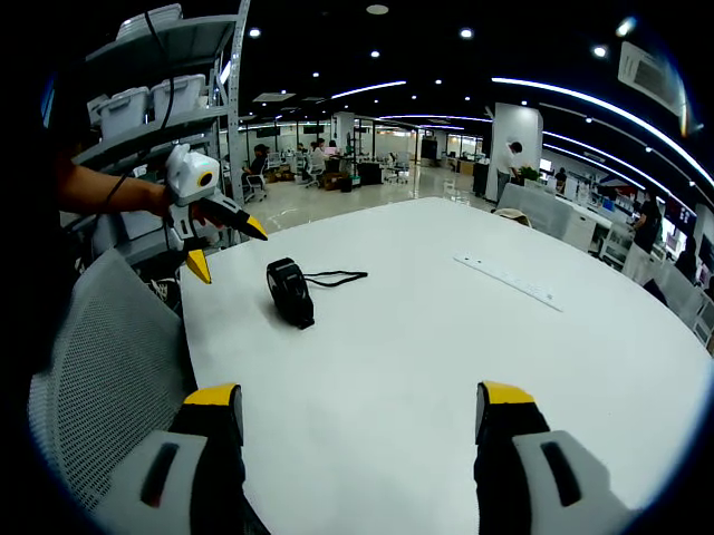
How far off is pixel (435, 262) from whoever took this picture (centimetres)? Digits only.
52.0
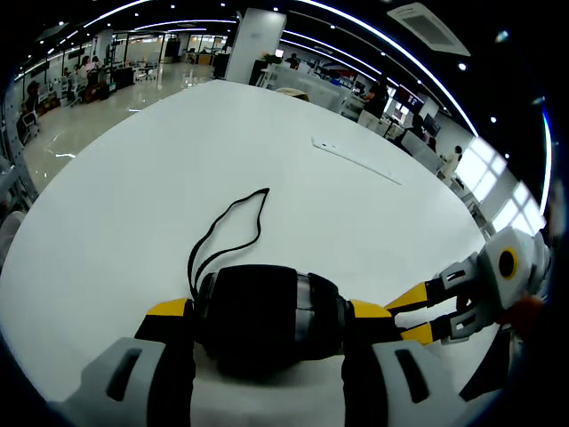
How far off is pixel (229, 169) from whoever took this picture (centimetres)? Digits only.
25.1
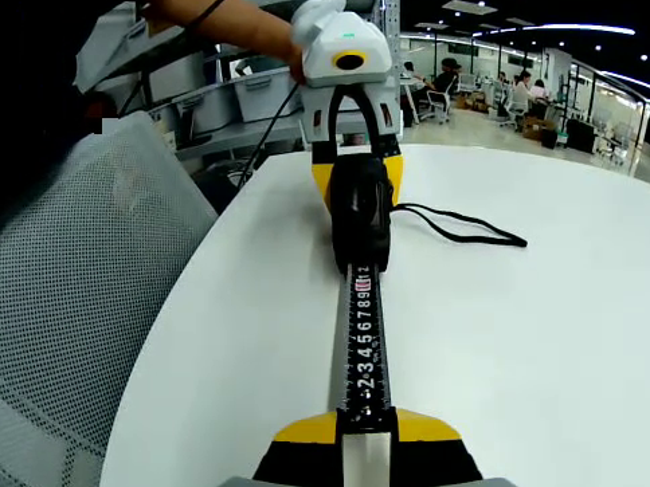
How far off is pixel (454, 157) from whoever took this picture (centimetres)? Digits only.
45.4
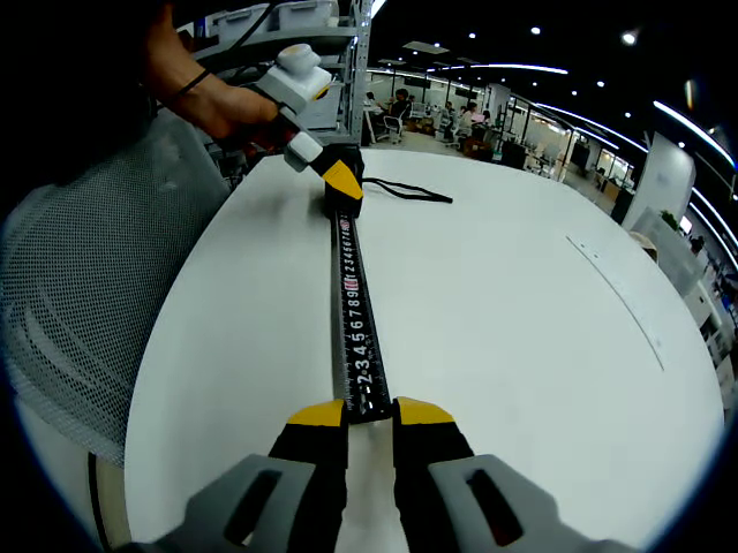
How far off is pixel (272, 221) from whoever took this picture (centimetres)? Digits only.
28.4
